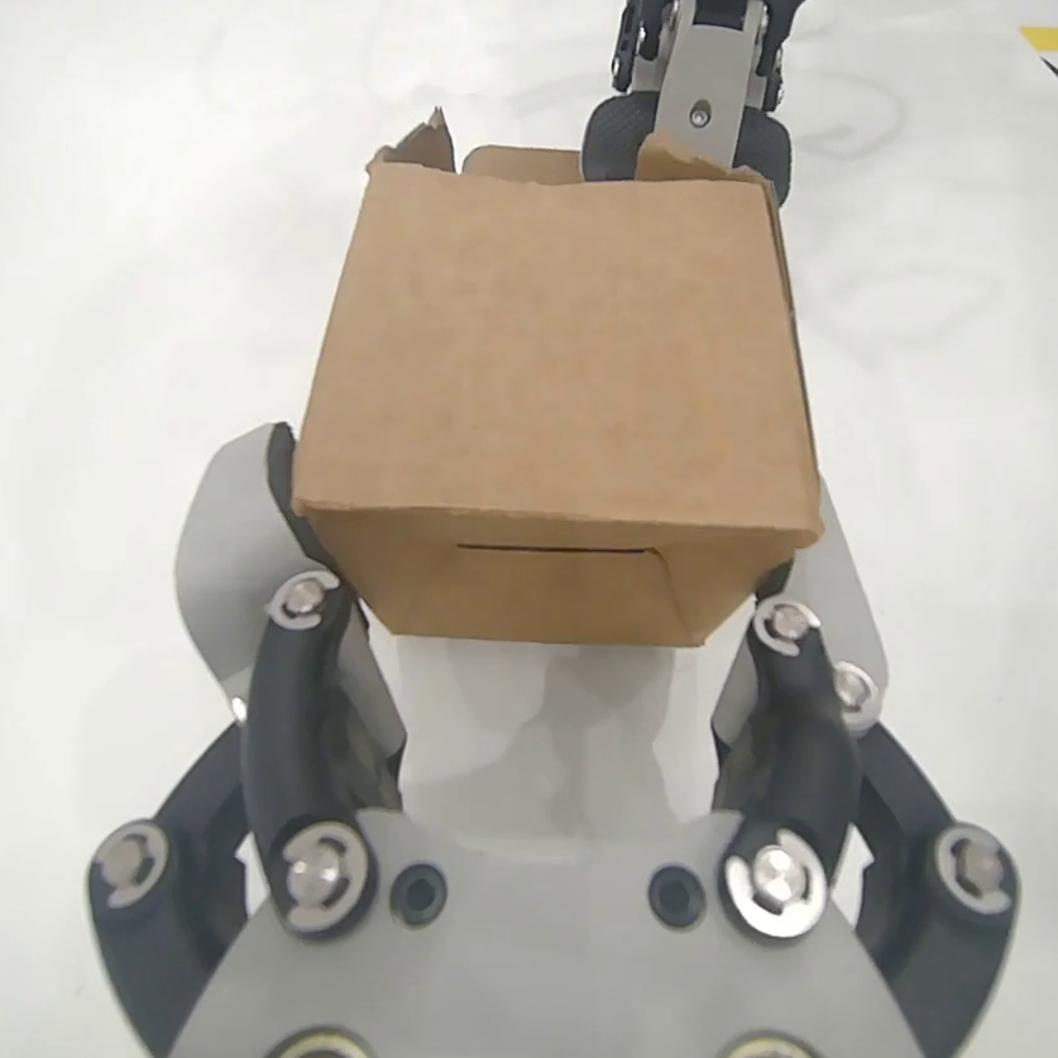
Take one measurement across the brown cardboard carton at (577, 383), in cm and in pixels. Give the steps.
True size ≈ 7.8 cm
Edges: (317, 367), (804, 397)
Apparent size = sqrt((804 - 317)^2 + (397 - 367)^2) = 488 px
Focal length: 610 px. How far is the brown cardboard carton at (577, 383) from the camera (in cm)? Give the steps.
Distance from the camera = focal length * true size / apparent size = 610 * 7.8 / 488 = 9.8 cm
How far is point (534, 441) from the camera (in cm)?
9.0
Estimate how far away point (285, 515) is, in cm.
9.2
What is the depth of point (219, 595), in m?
0.08
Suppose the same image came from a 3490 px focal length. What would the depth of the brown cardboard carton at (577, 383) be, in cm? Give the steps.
Distance from the camera = focal length * true size / apparent size = 3490 * 7.8 / 488 = 55.8 cm
